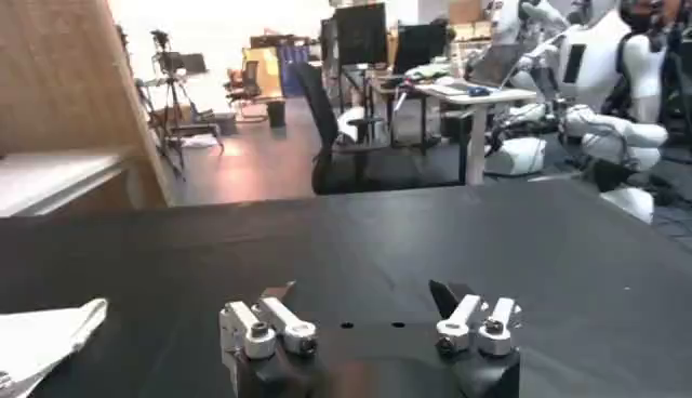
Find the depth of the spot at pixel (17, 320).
15.9in

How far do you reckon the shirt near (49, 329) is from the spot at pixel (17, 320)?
2.2in

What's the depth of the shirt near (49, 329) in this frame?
15.1in

